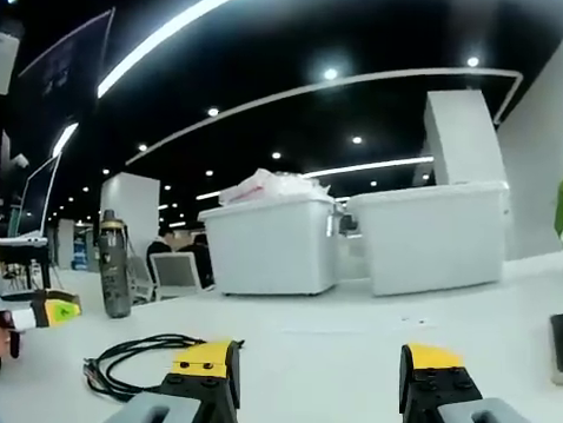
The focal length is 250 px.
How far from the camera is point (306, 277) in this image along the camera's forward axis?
0.643 meters

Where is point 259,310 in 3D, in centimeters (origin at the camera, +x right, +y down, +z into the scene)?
(-5.5, 22.2, 53.2)

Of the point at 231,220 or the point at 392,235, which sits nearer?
the point at 392,235

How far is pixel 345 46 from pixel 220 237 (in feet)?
7.957

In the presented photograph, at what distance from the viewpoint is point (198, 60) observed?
7.635 ft

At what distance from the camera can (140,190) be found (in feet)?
15.140

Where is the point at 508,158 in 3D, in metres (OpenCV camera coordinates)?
(3.521, -0.940, 2.665)

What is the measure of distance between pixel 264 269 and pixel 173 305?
0.949ft

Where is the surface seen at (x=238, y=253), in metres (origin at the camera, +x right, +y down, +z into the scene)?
(-0.131, 0.125, 0.733)

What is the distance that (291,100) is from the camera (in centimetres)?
315.9

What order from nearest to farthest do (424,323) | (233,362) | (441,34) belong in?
(233,362), (424,323), (441,34)

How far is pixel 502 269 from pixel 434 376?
22.55 inches

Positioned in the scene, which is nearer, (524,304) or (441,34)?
(524,304)

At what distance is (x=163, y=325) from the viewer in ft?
1.349

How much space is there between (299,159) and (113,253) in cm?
453.3

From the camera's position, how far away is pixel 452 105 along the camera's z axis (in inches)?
87.39

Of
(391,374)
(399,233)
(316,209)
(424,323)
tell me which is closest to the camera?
(391,374)

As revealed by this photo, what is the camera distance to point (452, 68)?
192.3 centimetres

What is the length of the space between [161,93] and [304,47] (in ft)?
6.207

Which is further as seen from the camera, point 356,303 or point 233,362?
point 356,303

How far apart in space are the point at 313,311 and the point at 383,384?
0.319 meters

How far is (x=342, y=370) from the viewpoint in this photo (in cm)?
20.9

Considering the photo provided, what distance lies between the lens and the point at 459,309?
12.15 inches
